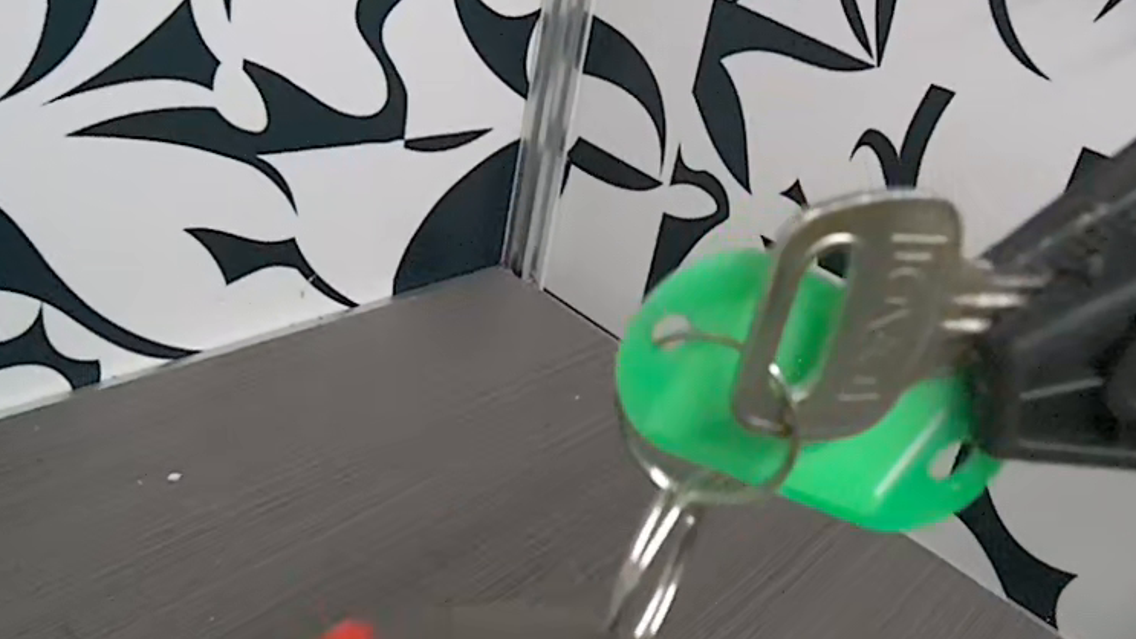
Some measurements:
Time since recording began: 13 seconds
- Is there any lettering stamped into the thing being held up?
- Yes, there are letters stamped into its surface.
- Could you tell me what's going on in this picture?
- A black gripper is holding a silver key with a bright green tag on a ring above a grey wood-grain surface, in front of white walls with a bold black pattern.
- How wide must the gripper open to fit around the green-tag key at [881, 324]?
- 34 mm
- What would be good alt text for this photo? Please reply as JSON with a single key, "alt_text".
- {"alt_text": "A silver key and green tag held by a black gripper near a corner with black-and-white patterned walls"}
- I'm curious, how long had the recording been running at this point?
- 13 seconds
